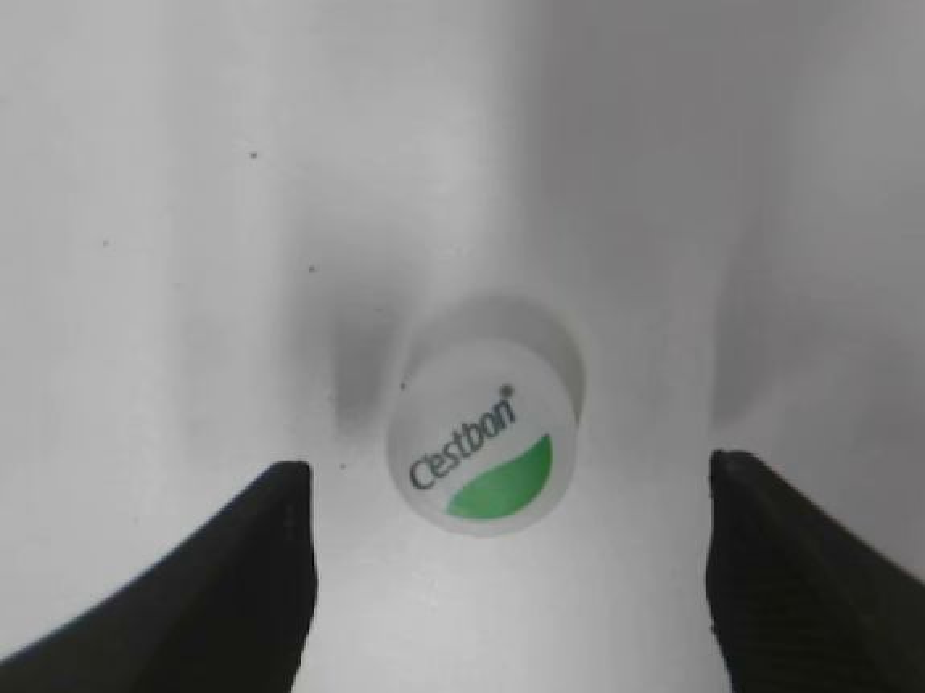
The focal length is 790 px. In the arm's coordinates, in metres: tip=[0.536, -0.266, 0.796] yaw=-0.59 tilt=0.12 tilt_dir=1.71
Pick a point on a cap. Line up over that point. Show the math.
Cap: pixel (485, 436)
Where the gripper would land: (510, 520)
Gap right in the picture ≈ -0.004 m
Gap up in the picture ≈ 0.013 m
Picture right, in the arm's axes = (cos(yaw), sin(yaw)) = (cos(-0.59), sin(-0.59)) = (0.831, -0.556)
Picture up, in the arm's axes = (-sin(yaw), cos(yaw)) = (0.556, 0.831)
Move = gap right × picture right + gap up × picture up = -0.004 × (0.831, -0.556) + 0.013 × (0.556, 0.831) = (0.004, 0.013) m
Target = tip + move = (0.536, -0.266) + (0.004, 0.013) = (0.540, -0.253) m
Distance to move = √(0.004² + 0.013²) = 0.014 m
Lined up before the move (within 0.02 m)? 0.014 < 0.02, so yes
